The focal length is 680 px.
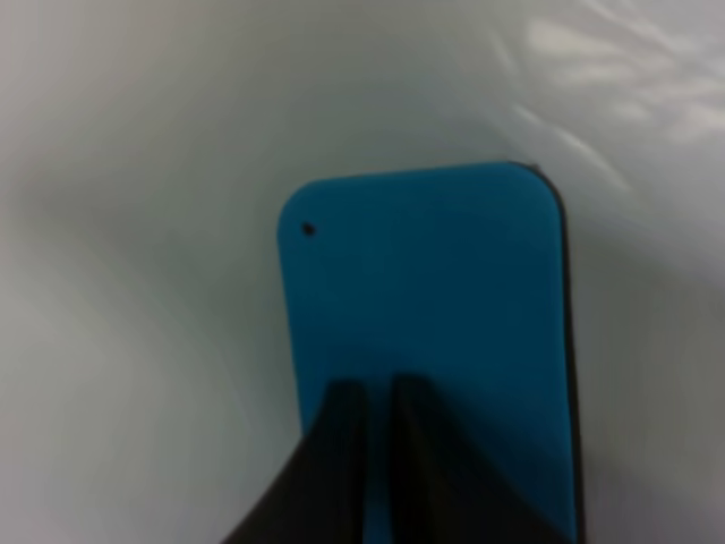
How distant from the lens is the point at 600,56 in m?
0.138

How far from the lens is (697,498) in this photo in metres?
0.142

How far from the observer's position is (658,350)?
14.1 centimetres

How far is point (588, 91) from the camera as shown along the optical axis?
0.456 ft

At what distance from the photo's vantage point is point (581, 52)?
5.45 inches

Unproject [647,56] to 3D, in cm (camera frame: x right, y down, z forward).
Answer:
(5.6, -4.3, 13.6)

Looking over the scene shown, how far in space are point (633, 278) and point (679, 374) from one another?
0.022 metres

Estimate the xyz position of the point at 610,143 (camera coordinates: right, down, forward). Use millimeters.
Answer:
(50, -27, 139)

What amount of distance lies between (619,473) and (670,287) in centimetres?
4.1

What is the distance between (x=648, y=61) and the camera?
0.445 feet

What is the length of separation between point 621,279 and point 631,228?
1.1 cm

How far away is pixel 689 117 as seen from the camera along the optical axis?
134 millimetres

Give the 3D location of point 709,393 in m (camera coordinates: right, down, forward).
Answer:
(0.070, 0.024, 0.139)

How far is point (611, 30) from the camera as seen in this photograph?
0.137m

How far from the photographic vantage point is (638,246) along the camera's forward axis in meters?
0.140

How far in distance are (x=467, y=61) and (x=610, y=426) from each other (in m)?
0.083

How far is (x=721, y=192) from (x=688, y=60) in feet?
0.086

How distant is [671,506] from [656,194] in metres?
0.065
